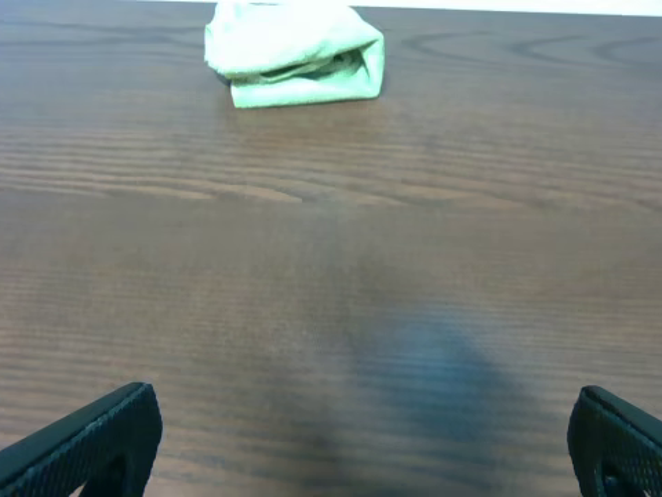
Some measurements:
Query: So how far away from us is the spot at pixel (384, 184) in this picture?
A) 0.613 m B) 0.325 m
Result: B
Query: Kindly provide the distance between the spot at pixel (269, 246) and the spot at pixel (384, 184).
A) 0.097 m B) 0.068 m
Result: A
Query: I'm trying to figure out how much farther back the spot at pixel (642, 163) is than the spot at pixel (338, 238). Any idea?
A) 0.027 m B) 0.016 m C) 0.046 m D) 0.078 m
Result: C
